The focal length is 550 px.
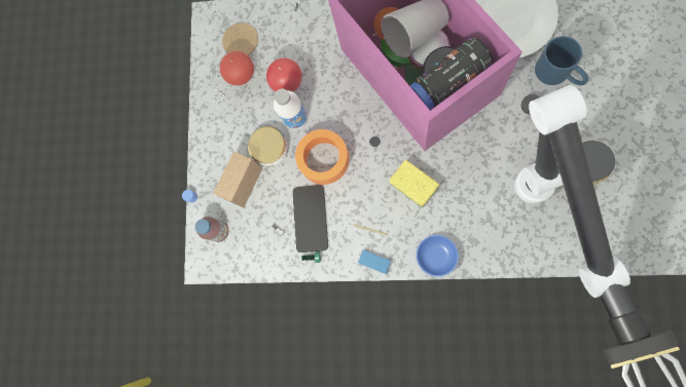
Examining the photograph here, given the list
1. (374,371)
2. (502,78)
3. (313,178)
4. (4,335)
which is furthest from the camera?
(4,335)

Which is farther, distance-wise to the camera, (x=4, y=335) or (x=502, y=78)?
(x=4, y=335)

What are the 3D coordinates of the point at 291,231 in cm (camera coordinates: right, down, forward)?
(-11.0, 8.1, 117.7)

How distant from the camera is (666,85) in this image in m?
1.143

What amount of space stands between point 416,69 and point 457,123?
0.149 meters

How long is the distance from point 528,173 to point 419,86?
0.256m

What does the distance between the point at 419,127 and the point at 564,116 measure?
0.297m

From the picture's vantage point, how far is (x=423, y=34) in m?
1.040

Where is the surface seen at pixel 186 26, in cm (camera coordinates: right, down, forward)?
(-64.7, -69.5, 224.1)

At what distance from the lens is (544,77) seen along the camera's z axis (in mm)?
1147

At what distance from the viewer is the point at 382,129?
1193 millimetres

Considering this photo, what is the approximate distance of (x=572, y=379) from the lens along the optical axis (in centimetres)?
186.3

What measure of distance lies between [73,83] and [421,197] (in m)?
1.781

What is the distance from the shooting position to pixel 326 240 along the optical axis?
1158 millimetres

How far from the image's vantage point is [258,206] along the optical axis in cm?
119.5

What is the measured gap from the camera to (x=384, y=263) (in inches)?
44.40

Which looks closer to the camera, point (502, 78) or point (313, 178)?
point (502, 78)
